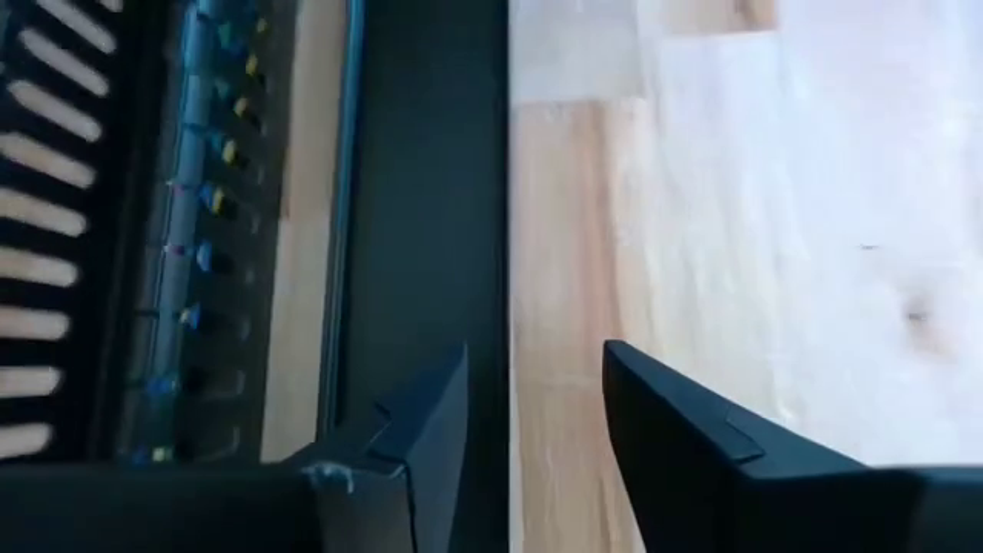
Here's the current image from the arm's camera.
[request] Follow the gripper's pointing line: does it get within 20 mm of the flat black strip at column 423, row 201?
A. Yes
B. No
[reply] B.
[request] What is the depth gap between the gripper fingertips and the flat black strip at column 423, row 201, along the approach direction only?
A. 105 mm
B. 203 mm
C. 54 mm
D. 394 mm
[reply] C.
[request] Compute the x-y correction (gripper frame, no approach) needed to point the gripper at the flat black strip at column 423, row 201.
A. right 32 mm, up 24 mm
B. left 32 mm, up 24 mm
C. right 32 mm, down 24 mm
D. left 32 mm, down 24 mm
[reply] B.
